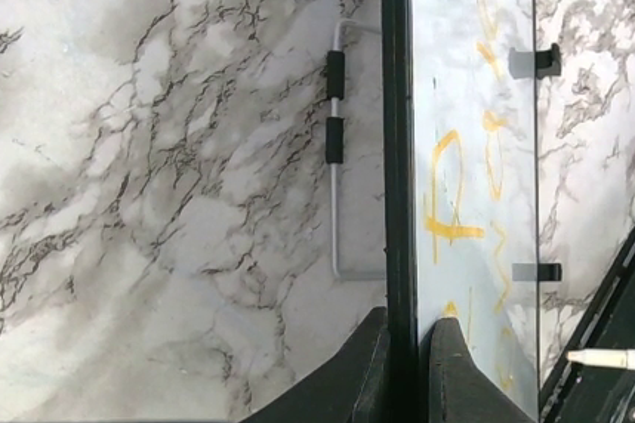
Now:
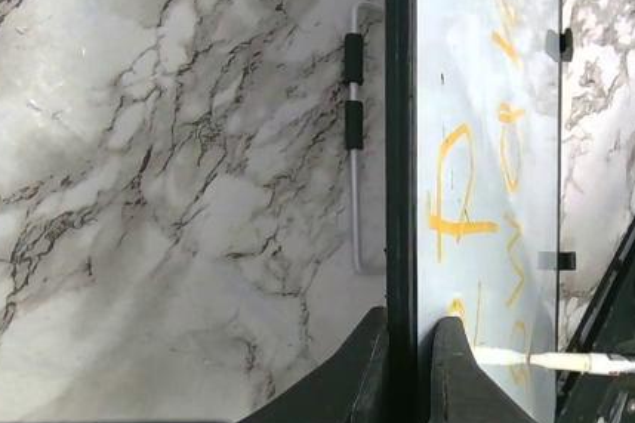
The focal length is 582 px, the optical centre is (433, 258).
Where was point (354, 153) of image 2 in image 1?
[334, 167]
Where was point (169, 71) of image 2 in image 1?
[145, 103]
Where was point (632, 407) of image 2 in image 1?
[634, 415]
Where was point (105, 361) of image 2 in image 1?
[87, 370]
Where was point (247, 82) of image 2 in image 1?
[221, 108]
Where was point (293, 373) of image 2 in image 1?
[271, 381]
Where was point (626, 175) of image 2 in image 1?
[627, 181]
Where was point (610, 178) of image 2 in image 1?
[608, 184]
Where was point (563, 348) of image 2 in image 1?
[556, 355]
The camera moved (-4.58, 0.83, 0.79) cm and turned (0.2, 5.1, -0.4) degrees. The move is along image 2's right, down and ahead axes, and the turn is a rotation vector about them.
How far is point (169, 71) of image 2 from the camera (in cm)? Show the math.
Same point in image 1: (145, 103)
Lens distortion: small
Corrected for the turn = (145, 103) rotated by (-0.2, -5.1, 0.4) degrees = (79, 95)
Shift in x = 79 - 169 = -90 px
Pixels from centre = 79 - 433 = -354 px
Depth = (focal length * move right - pixels from centre * move ahead) / shift = (582 * (-4.58) - (-354) * 0.79) / (-90) = (-2665.56 - (-279.66)) / (-90) = -2385.9 / (-90) = 26.5 cm
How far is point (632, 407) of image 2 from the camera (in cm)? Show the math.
Same point in image 1: (634, 415)
Lens distortion: small
Corrected for the turn = (634, 415) rotated by (-0.2, -5.1, 0.4) degrees = (577, 414)
Shift in x = 577 - 632 = -55 px
Pixels from centre = 577 - 433 = 144 px
Depth = (focal length * move right - pixels from centre * move ahead) / shift = (582 * (-4.58) - 144 * 0.79) / (-55) = (-2665.56 - 113.76) / (-55) = -2779.32 / (-55) = 50.5 cm
